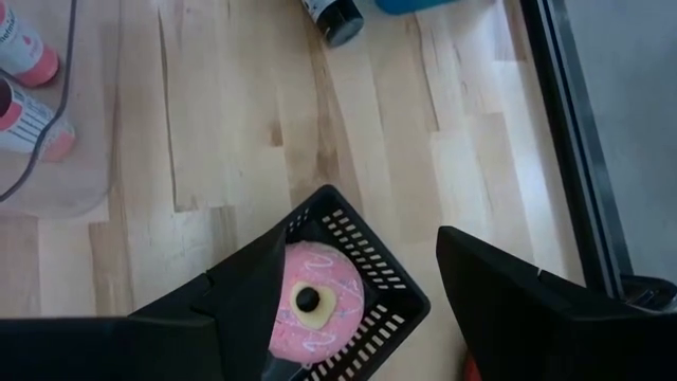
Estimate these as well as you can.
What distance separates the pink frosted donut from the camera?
24.3cm

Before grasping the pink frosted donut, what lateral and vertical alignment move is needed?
Left 2.4cm; down 8.3cm

